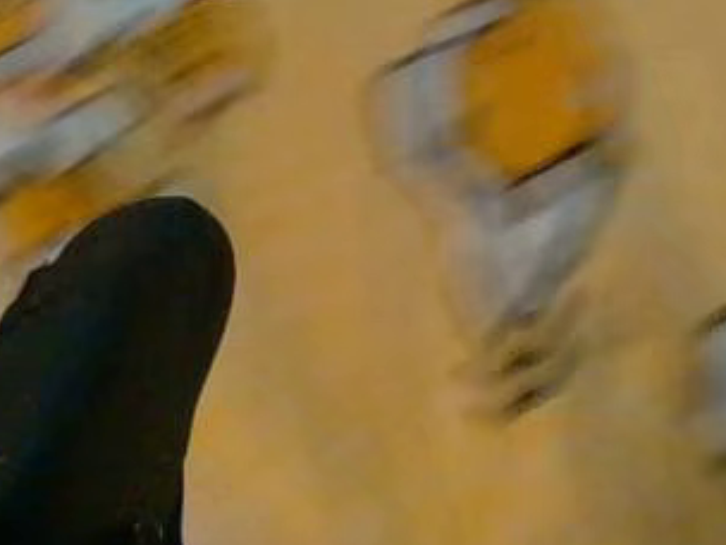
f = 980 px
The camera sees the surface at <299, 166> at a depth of 42.0 cm.
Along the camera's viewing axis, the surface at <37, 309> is 8.0 cm out.
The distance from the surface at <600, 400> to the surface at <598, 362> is 1.5 cm.
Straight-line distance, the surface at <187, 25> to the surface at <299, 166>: 14.2 cm.
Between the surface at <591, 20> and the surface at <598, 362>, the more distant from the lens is the surface at <591, 20>.
